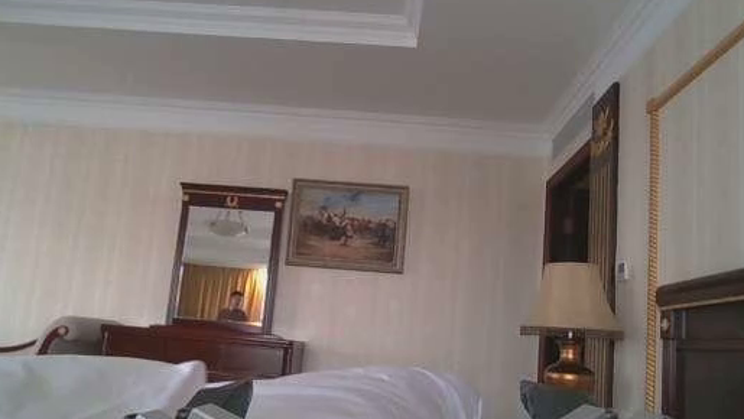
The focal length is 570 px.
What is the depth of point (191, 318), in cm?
367.1
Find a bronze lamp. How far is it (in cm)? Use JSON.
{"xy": [571, 314], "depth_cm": 231.2}
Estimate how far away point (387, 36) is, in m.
2.932
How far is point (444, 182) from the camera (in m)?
3.784
